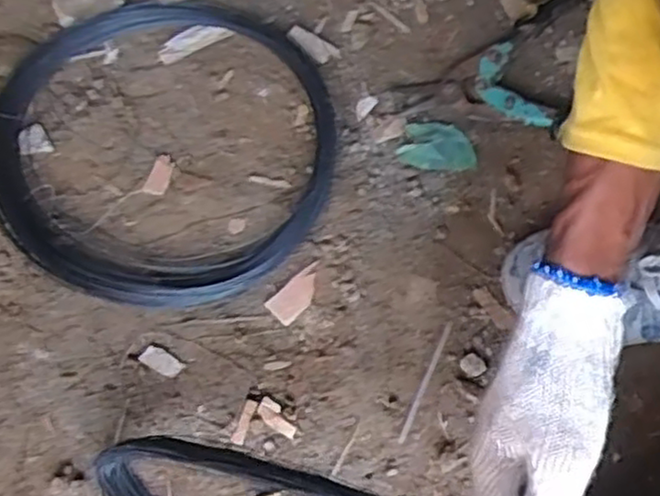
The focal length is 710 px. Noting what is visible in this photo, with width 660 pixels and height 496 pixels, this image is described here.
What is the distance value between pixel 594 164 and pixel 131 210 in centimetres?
40.1

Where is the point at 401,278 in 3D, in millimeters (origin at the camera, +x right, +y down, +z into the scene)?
(60, 26, 592)

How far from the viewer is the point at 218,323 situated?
0.568 meters

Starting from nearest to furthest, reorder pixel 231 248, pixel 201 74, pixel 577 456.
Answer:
pixel 577 456, pixel 231 248, pixel 201 74

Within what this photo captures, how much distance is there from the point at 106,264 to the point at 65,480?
0.171m

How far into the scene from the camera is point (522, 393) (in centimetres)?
36.1

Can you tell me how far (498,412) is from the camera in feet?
1.224

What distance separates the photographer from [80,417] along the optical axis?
531 millimetres

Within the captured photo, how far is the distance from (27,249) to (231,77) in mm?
246

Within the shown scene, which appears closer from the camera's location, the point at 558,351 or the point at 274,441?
the point at 558,351

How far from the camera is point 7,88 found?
677 mm

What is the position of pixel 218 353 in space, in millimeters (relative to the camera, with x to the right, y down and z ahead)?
(-89, 83, 559)

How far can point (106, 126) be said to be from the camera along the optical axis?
0.651 m

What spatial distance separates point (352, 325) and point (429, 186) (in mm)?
148

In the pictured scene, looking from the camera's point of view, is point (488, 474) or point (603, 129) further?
point (488, 474)

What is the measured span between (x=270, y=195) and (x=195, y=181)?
0.067 metres

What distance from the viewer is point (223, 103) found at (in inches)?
26.17

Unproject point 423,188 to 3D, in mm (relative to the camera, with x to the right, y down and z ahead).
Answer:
(83, -53, 630)

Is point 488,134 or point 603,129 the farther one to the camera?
point 488,134

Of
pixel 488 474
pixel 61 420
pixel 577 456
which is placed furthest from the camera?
pixel 61 420

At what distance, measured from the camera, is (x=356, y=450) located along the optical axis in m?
0.531

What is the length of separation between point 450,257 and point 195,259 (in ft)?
0.705

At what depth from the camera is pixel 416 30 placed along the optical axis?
70.8 centimetres
